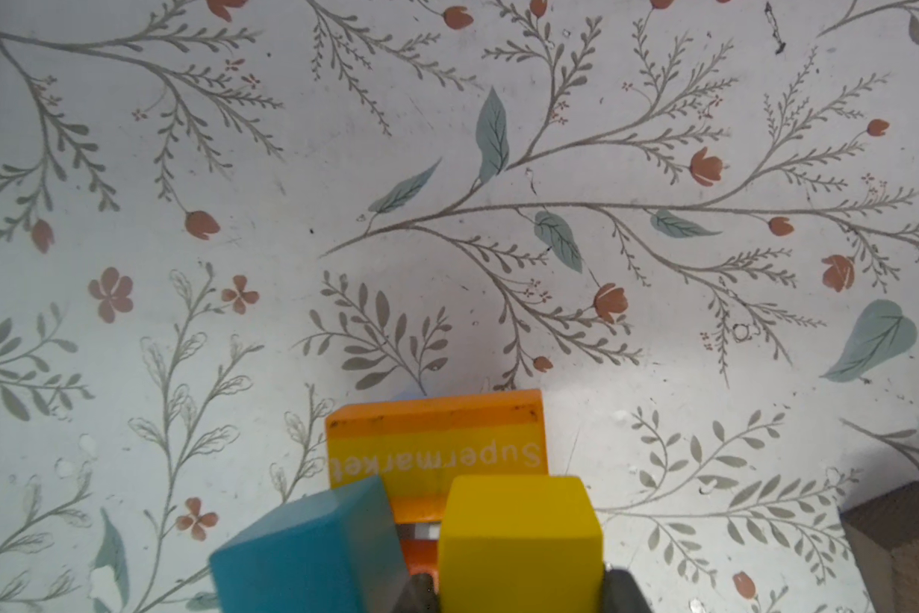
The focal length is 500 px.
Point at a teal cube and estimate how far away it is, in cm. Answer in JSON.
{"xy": [309, 574], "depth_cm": 10.0}
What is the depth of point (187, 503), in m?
0.18
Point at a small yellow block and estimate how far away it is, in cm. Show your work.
Position in the image: (518, 555)
Endpoints: (440, 591), (599, 593)
Size in pixels = √((599 − 440)² + (593 − 591)²) = 159 px
Actual size ≈ 2.8 cm
Depth = focal length × actual size / size in pixels = 500 × 2.8 / 159 = 8.8 cm
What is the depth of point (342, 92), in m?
0.17
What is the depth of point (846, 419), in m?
0.17
